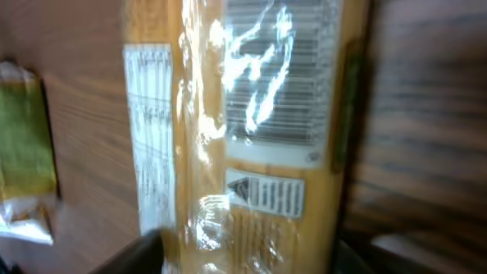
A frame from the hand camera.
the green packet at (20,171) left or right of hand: Left
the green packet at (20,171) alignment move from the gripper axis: Left 0.20 m, down 0.05 m
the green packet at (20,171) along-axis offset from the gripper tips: 0.13 m
